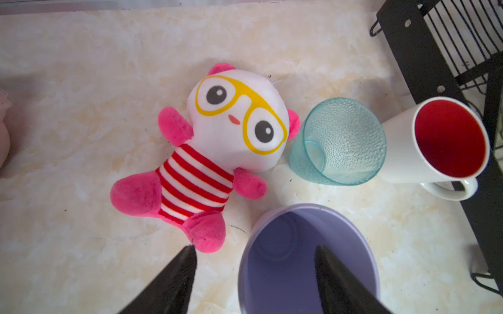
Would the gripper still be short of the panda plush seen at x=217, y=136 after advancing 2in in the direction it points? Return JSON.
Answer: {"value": true}
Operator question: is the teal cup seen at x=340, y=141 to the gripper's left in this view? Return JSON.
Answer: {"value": false}
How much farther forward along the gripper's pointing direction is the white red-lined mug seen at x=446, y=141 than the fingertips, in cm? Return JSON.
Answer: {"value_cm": 13.7}
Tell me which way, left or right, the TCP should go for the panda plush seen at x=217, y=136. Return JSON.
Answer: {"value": "left"}
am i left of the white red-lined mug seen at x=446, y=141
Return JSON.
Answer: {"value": true}
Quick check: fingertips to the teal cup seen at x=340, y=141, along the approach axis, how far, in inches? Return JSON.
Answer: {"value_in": 5.4}
